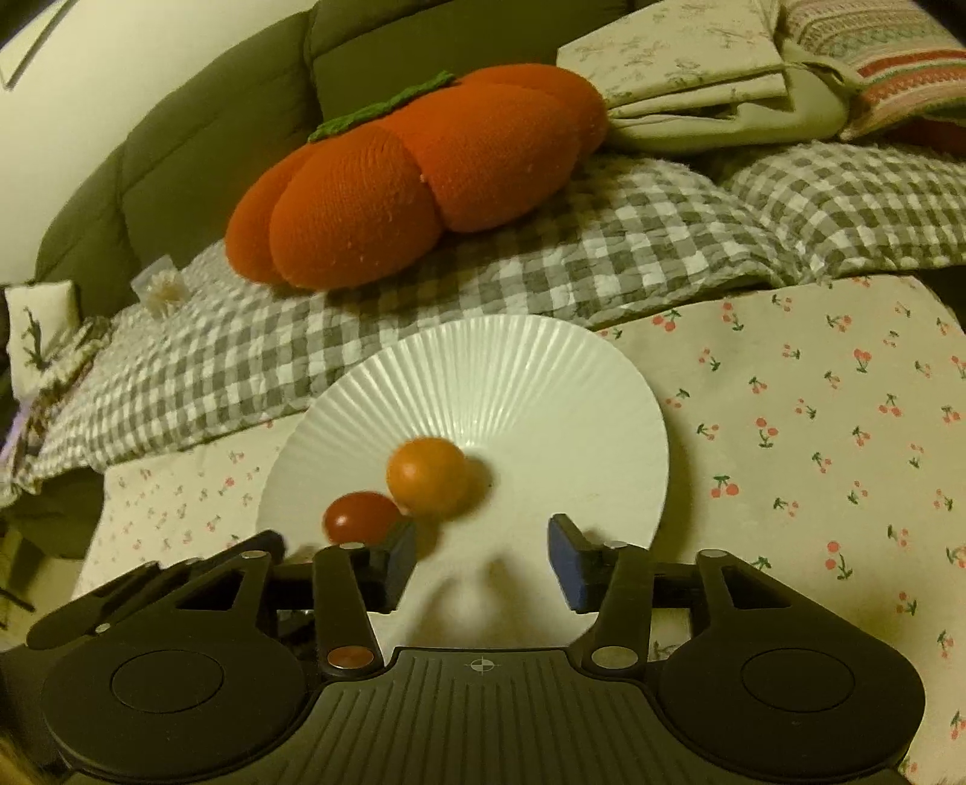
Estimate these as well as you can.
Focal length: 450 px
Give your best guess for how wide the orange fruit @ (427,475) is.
3.9 centimetres
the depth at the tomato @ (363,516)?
19.7 centimetres
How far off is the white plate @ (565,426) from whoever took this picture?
22.1 centimetres
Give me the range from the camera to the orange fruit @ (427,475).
20.7 centimetres
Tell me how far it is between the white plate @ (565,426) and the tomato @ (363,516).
10.6 centimetres
